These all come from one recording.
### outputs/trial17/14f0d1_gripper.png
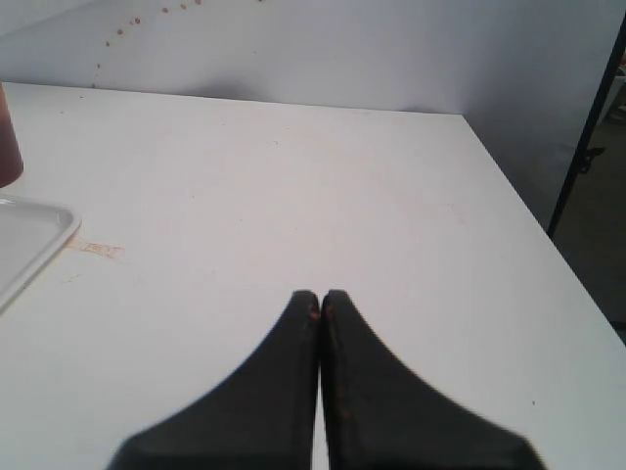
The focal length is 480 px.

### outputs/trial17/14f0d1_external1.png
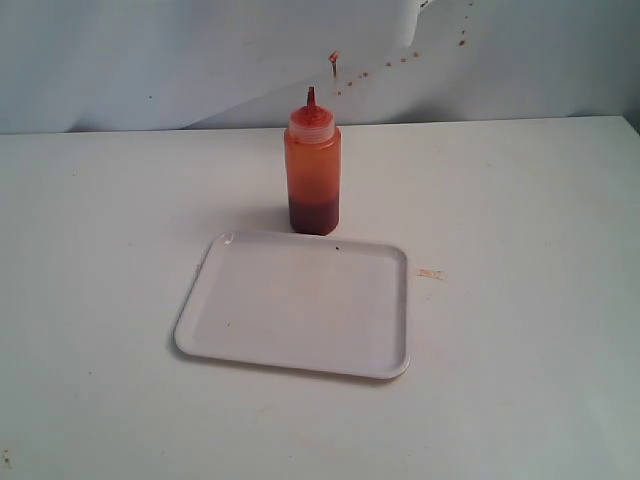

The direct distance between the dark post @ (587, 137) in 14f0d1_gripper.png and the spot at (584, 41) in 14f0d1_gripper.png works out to 0.135 metres.
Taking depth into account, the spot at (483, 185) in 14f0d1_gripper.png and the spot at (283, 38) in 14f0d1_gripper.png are 0.321 metres apart.
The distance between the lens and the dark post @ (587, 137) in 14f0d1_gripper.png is 0.688 metres.
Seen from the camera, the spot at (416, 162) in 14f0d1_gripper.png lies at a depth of 0.583 metres.
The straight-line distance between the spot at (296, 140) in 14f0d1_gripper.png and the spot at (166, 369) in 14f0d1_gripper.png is 0.356 metres.
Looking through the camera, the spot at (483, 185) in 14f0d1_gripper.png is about 0.552 metres away.
